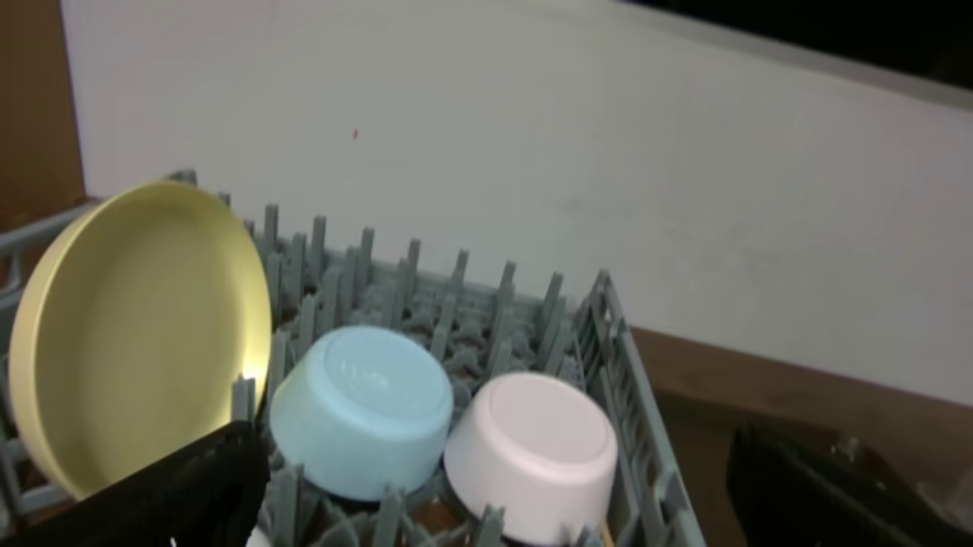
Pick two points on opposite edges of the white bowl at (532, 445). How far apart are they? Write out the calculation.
Real span ≈ 10.2 cm
Opposite edges: (464, 413), (607, 503)
Span in the image = √((607 - 464)² + (503 - 413)²) = 169 px
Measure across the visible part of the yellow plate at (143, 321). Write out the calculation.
Real span ≈ 16.1 cm
Opposite edges: (13, 393), (259, 262)
Span in the image = √((259 - 13)² + (393 - 262)²) = 279 px
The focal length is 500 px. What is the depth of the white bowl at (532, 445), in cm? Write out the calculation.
Depth = focal length × real span / span in the image = 500 × 10.2 / 169 = 30.2 cm
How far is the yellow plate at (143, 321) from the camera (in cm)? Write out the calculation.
Depth = focal length × real span / span in the image = 500 × 16.1 / 279 = 28.9 cm
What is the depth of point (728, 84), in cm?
55.1
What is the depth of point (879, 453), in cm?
51.7
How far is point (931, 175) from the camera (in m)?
0.58
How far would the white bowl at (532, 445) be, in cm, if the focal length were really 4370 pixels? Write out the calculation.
Depth = focal length × real span / span in the image = 4370 × 10.2 / 169 = 263.8 cm
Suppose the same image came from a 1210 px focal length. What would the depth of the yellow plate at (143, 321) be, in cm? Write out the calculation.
Depth = focal length × real span / span in the image = 1210 × 16.1 / 279 = 69.8 cm
